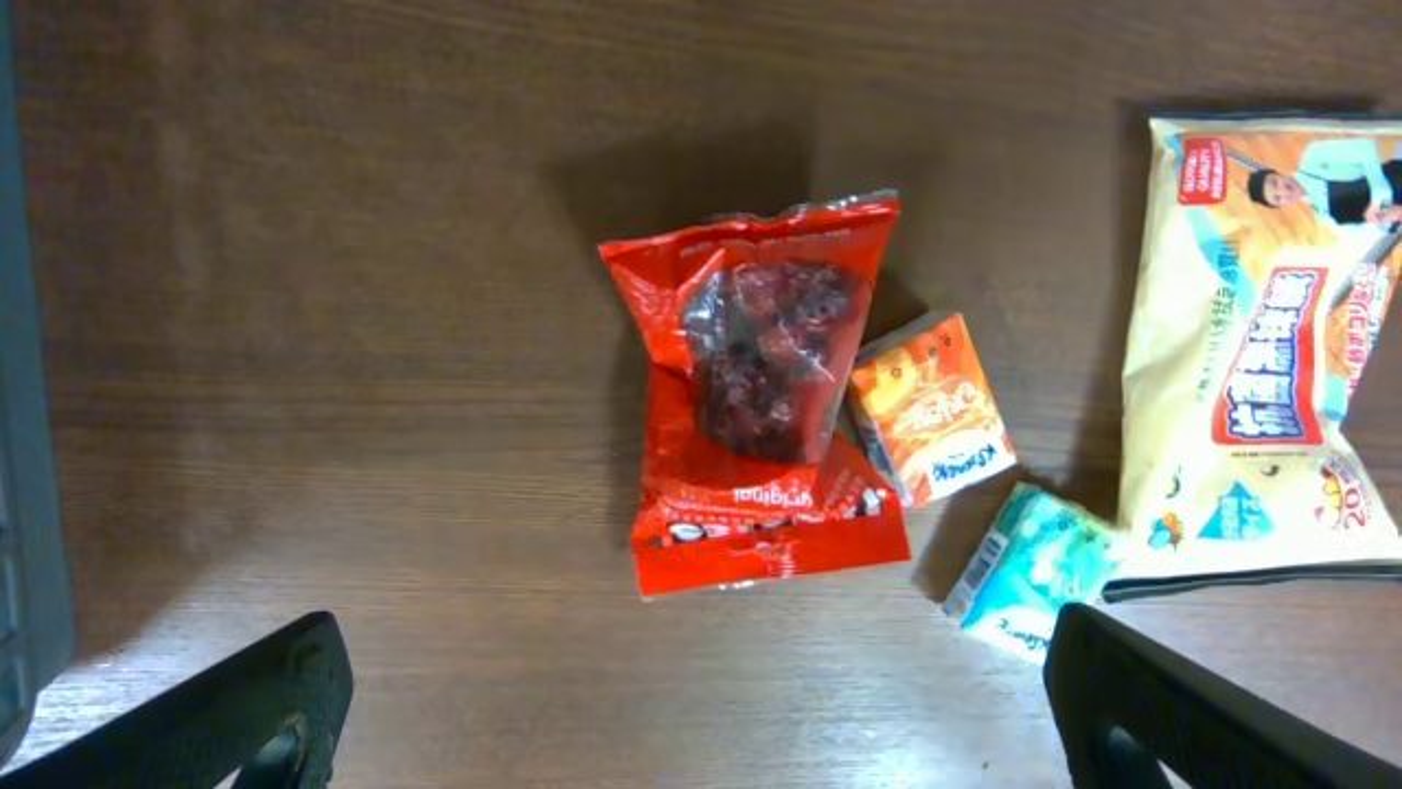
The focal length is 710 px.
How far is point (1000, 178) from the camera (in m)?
0.314
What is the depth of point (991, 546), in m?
0.336
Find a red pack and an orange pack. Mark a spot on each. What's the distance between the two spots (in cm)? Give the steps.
Red pack: at (772, 505), depth ≈ 27.0 cm
Orange pack: at (927, 417), depth ≈ 30.1 cm
Gap across the image ≈ 7.6 cm
Depth gap = 30.1 − 27.0 = 3.1 cm
Total distance = √(gap across the image² + depth gap²) = √(7.6² + 3.1²) = 8.2 cm
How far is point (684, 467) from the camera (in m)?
0.279
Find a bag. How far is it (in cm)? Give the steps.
Location: (1273, 259)
Edge pixels: (1254, 119), (1254, 579)
Size in the image = 579 − 119 = 460 px
True size ≈ 20.9 cm
Distance = focal length × true size ÷ size in the image = 710 × 20.9 ÷ 460 = 32.3 cm
